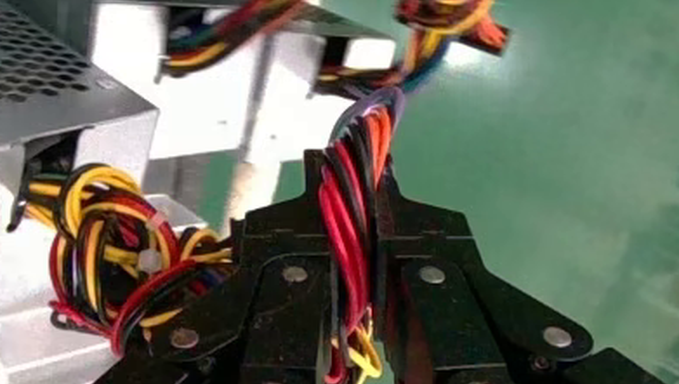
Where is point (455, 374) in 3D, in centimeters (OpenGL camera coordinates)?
(1.4, -2.3, -9.5)

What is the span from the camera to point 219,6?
294 millimetres

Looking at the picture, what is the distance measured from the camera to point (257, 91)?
0.340 metres

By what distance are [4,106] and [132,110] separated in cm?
4.1

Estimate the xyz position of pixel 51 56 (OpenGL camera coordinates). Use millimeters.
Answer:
(-103, 48, -264)

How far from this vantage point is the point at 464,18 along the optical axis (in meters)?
0.281

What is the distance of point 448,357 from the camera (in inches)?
3.85

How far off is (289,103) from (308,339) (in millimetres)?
266

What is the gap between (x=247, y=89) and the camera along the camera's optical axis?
336 mm

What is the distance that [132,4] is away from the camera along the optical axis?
0.275 m

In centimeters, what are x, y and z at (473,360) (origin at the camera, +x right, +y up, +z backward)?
(1.7, -2.1, -9.7)

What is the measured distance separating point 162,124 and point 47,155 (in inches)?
3.45

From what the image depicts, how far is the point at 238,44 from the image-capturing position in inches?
11.04

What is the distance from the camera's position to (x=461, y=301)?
110 mm

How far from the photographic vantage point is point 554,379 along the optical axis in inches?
3.92
